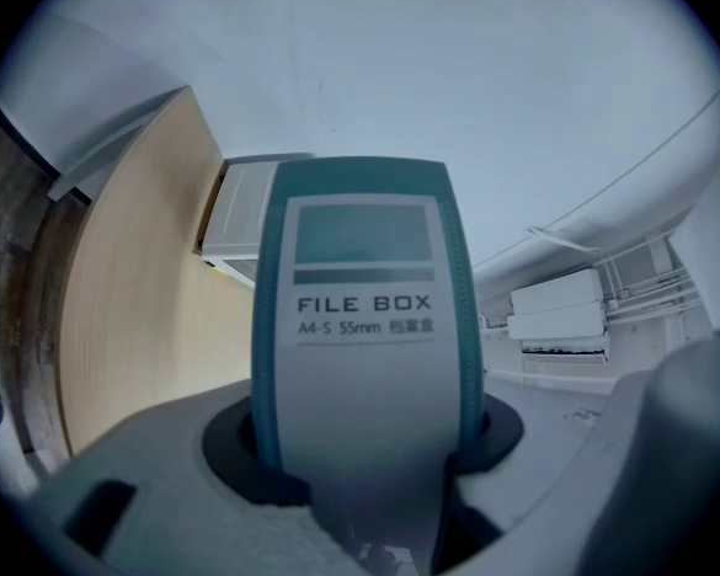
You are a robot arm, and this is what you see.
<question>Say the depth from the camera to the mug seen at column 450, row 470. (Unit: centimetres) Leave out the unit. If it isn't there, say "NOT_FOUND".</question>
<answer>NOT_FOUND</answer>
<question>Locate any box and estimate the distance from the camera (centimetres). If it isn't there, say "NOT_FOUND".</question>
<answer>column 363, row 312, 6.3 centimetres</answer>
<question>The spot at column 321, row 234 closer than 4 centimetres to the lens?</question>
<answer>no</answer>
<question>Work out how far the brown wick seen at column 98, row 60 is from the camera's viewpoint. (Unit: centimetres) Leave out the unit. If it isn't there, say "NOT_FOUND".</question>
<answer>NOT_FOUND</answer>
